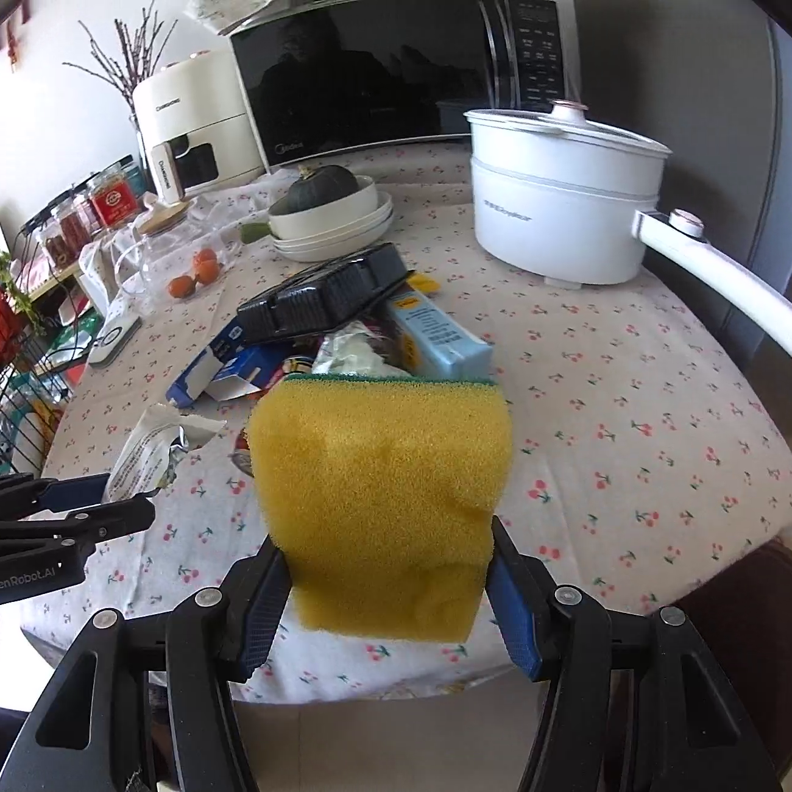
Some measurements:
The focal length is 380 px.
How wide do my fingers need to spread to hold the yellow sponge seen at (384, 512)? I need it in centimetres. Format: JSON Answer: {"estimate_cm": 6.0}
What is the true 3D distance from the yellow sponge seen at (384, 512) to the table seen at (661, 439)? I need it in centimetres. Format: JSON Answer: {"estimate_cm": 24.2}
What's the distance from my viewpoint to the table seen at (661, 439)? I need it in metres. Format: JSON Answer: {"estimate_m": 0.223}
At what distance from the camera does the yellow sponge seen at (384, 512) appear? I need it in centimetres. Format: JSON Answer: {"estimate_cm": 9.0}
